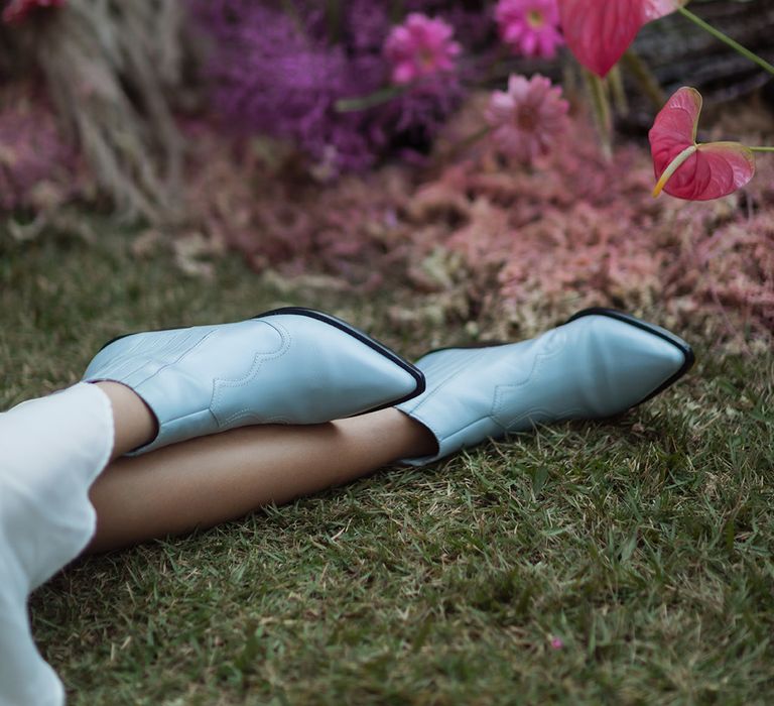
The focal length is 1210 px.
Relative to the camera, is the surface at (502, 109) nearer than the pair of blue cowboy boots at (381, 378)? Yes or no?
No
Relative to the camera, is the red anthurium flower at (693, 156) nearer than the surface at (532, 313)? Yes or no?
Yes
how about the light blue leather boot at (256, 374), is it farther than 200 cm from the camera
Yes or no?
No
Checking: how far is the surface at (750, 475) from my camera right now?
Its depth is about 114.0 cm.
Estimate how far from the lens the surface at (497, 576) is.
Roughly 103.1 cm.
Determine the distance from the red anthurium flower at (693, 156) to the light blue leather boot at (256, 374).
They're about 44.8 cm apart.
